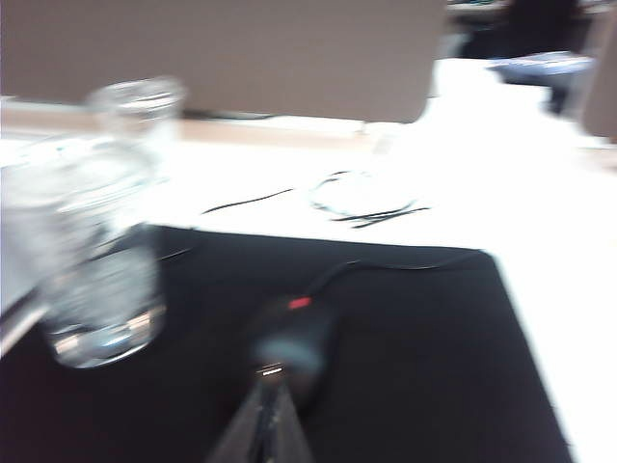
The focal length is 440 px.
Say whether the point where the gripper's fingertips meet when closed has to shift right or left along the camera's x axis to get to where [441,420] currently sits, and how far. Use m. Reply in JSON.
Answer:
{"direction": "right", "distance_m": 0.084}

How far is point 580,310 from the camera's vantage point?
0.350 metres

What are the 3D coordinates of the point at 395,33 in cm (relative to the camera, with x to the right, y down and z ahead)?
(11.5, -27.8, 62.2)

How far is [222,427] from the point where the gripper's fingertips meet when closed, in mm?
179

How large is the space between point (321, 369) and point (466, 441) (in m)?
0.090

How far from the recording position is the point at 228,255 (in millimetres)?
402

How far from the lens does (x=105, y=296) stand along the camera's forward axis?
0.870 ft

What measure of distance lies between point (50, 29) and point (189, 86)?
9.50 inches

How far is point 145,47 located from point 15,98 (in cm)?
29.5

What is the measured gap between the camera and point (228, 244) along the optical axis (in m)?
0.418

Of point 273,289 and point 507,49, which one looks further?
point 507,49

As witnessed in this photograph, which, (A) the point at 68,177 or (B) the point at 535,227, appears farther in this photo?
(B) the point at 535,227

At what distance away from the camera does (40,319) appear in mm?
325

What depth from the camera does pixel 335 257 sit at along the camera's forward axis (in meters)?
0.401

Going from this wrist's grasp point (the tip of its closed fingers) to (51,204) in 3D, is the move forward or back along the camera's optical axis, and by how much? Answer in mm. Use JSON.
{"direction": "forward", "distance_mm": 124}

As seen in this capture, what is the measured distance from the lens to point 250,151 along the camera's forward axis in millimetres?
636

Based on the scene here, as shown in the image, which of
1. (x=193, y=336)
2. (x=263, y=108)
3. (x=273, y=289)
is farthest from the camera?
(x=263, y=108)

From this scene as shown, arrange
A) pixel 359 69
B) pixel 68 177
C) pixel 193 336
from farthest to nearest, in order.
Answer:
pixel 359 69 → pixel 193 336 → pixel 68 177

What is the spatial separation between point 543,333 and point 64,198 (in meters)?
0.328

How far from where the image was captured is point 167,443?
24.4 cm

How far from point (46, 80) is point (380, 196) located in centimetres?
63.4

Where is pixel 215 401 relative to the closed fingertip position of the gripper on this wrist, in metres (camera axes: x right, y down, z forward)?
(-0.051, 0.067, 0.171)

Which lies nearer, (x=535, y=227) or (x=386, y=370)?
(x=386, y=370)

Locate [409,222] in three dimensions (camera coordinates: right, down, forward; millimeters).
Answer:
(101, -8, 466)

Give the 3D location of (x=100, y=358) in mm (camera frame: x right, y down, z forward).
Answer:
(-139, 84, 288)

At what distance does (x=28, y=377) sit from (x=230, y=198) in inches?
10.90

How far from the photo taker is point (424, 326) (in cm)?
32.6
